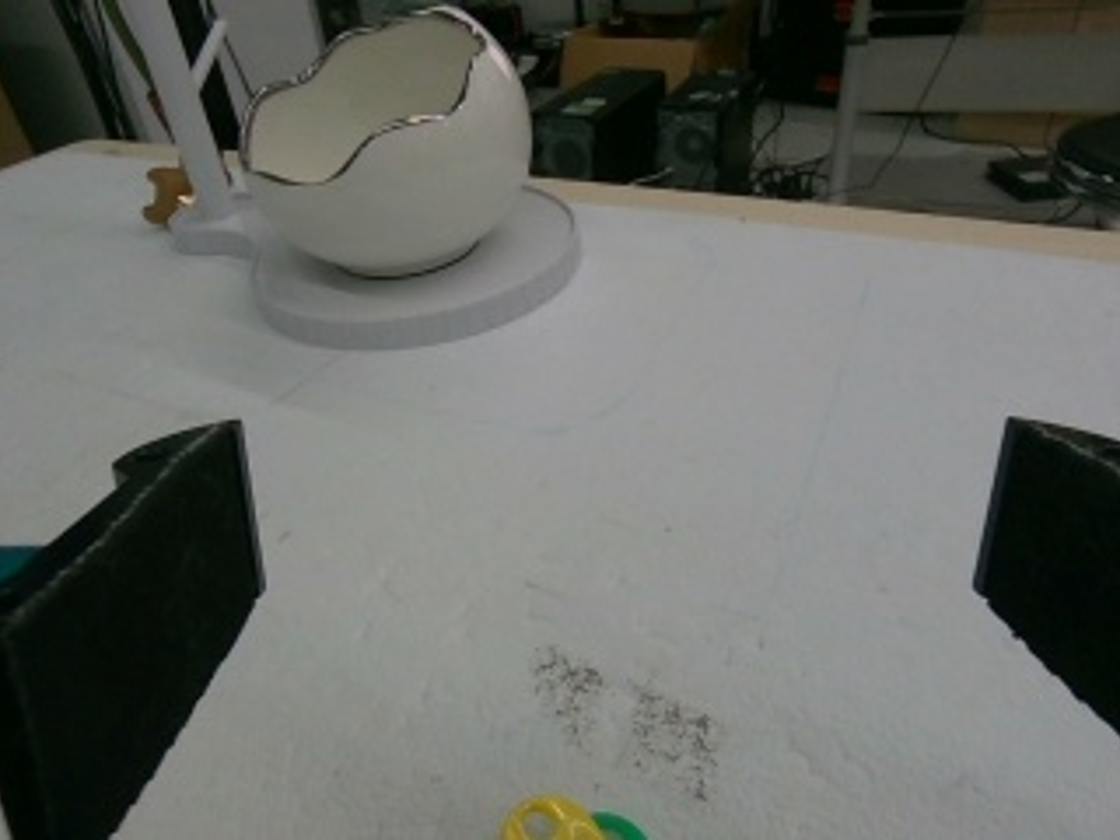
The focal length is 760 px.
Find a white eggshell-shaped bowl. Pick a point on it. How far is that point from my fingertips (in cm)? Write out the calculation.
Where the fingertips would meet: at (595, 463), depth ≈ 11.2 cm
White eggshell-shaped bowl: at (390, 138), depth ≈ 29.4 cm
Forward = object depth - fingertip depth = 29.4 - 11.2 = 18.2 cm
Right of the fingertips ≈ -6.5 cm
Down from the fingertips ≈ -11.5 cm
Straight-line distance = √(forward² + right² + down²) = √(18.2² + (-6.5)² + (-11.5)²) = 22.5 cm
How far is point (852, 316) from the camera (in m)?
0.32
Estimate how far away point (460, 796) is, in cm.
17.4
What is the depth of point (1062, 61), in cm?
168.8
